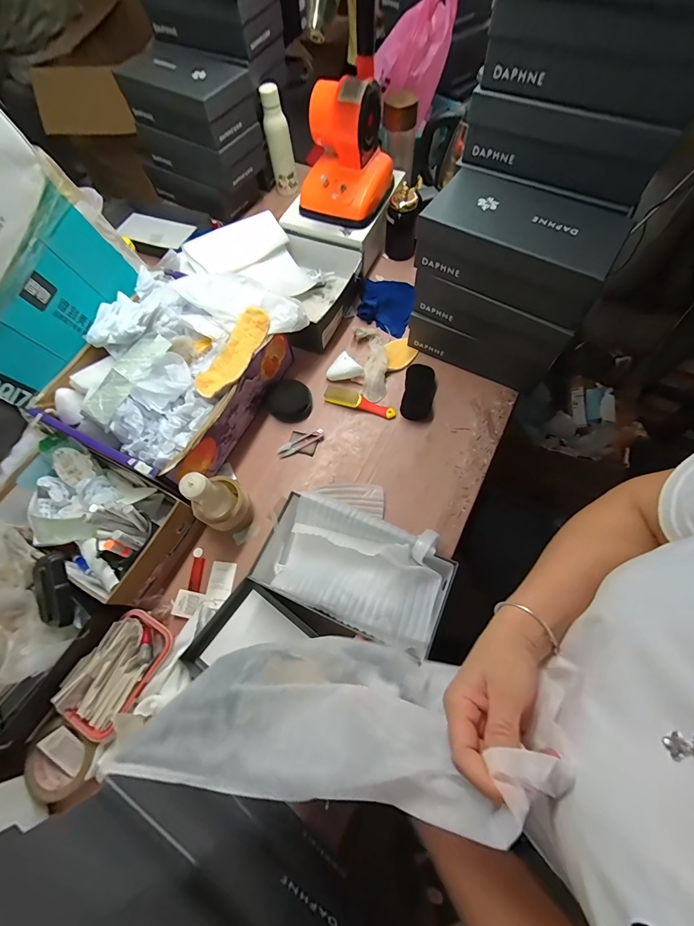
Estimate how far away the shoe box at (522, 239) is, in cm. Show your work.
Edge pixels: (423, 210), (603, 282)
Actual span ≈ 33.1 cm
Span in pixels = √((603 − 423)² + (282 − 210)²) = 194 px
Focal length ≈ 360 px
Depth = focal length × actual span / span in pixels = 360 × 33.1 / 194 = 61.4 cm
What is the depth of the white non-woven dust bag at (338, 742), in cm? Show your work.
Edge pixels: (127, 739), (574, 780)
Actual span ≈ 37.7 cm
Span in pixels = √((574 − 127)² + (780 − 739)²) = 449 px
Depth = focal length × actual span / span in pixels = 360 × 37.7 / 449 = 30.2 cm
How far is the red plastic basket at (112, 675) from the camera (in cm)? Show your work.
Edge pixels: (159, 621), (71, 728)
Actual span ≈ 21.4 cm
Span in pixels = √((159 − 71)² + (728 − 621)²) = 139 px
Depth = focal length × actual span / span in pixels = 360 × 21.4 / 139 = 55.4 cm
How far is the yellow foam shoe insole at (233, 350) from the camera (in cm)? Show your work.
Edge pixels: (265, 311), (204, 397)
Actual span ≈ 19.5 cm
Span in pixels = √((265 − 204)² + (397 − 311)²) = 105 px
Depth = focal length × actual span / span in pixels = 360 × 19.5 / 105 = 66.9 cm
